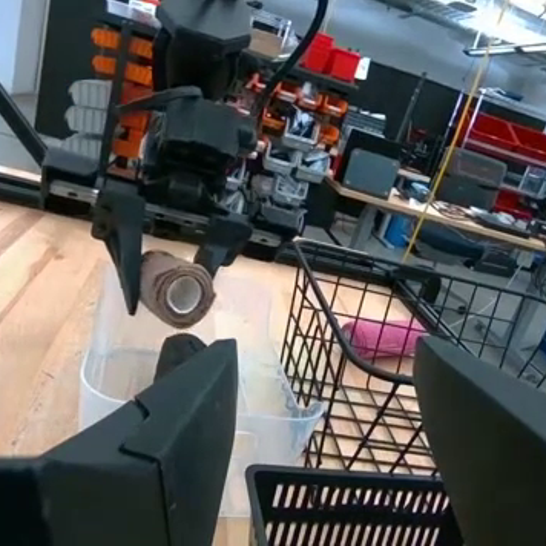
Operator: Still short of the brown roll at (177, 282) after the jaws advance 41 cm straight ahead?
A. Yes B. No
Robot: B
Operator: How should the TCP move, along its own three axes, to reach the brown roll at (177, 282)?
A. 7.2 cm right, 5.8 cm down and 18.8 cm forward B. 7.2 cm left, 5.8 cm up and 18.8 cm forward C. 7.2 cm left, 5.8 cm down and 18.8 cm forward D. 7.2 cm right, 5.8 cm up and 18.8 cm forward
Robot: C
